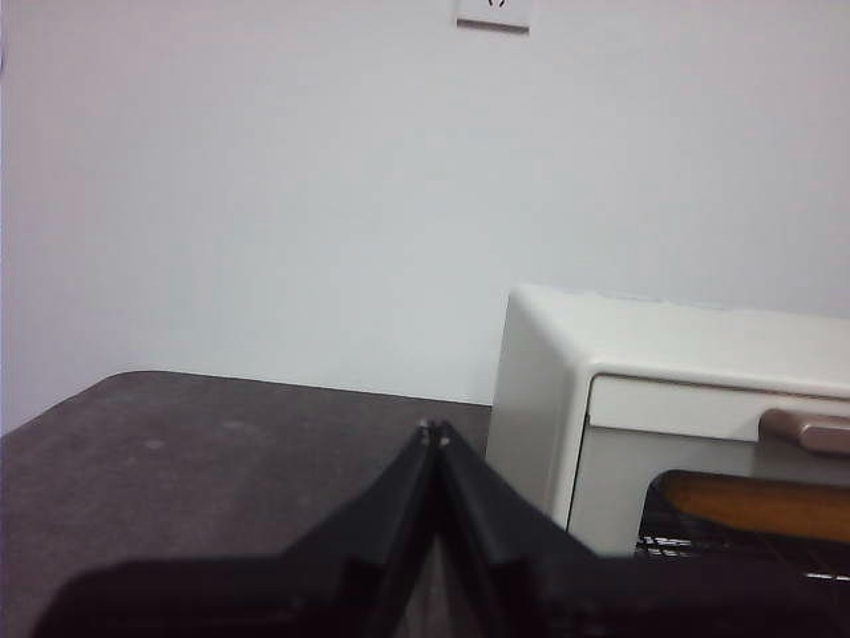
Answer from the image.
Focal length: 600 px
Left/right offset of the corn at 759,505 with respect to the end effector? 17.1 centimetres to the right
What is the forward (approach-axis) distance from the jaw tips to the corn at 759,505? 16.3 centimetres
